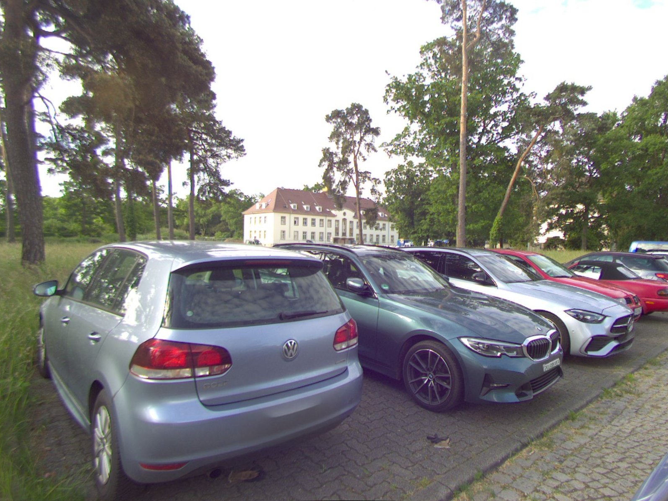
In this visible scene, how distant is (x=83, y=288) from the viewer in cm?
365

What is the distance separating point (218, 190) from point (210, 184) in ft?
4.71

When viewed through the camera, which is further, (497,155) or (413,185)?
(413,185)

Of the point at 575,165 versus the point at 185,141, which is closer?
the point at 185,141

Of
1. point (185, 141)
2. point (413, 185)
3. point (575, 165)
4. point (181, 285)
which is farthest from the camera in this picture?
point (413, 185)

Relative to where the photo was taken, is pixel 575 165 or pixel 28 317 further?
pixel 575 165

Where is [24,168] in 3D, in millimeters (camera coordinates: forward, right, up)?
(10191, -7397, 1899)

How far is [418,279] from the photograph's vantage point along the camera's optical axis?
5.33 m

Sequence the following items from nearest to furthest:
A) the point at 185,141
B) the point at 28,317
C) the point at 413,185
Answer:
the point at 28,317
the point at 185,141
the point at 413,185

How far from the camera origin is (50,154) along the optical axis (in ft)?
30.1

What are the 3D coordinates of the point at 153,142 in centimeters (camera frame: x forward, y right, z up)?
(761, -327, 188)

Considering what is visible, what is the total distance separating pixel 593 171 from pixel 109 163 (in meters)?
61.3

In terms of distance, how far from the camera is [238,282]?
8.61ft

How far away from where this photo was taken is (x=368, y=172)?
6133 cm

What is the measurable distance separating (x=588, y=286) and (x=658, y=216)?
6478 cm

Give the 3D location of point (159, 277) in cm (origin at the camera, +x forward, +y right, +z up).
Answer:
(252, -104, -15)

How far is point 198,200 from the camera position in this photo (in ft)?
160

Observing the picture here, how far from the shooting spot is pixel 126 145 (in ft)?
23.3

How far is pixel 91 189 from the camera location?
891cm

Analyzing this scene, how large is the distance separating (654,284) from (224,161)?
46928 millimetres

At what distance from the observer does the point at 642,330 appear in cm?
761

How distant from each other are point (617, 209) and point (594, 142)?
32.0ft

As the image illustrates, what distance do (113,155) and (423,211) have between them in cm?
7475
